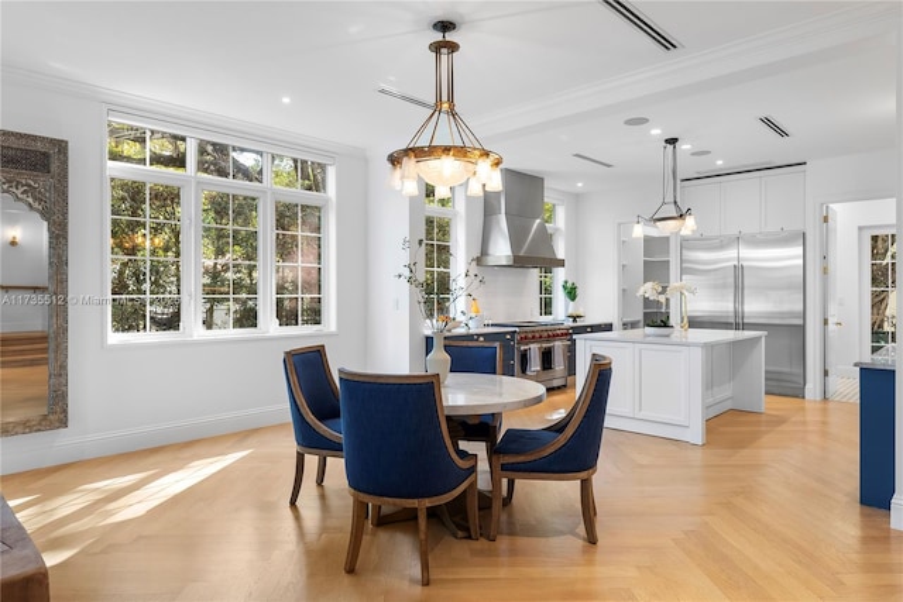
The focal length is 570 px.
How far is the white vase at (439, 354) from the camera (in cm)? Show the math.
Endpoints: (443, 333), (439, 379)
Actual size ≈ 26.7 cm
Size in pixels = √((443 − 439)² + (379 − 333)²) = 46 px
Distance from the camera = focal length × actual size / size in pixels = 570 × 26.7 / 46 = 330.8 cm
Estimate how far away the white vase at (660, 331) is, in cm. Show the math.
Endpoints: (643, 331), (674, 331)
Actual size ≈ 28.3 cm
Size in pixels = 674 − 643 = 31 px
Distance from the camera = focal length × actual size / size in pixels = 570 × 28.3 / 31 = 520.4 cm
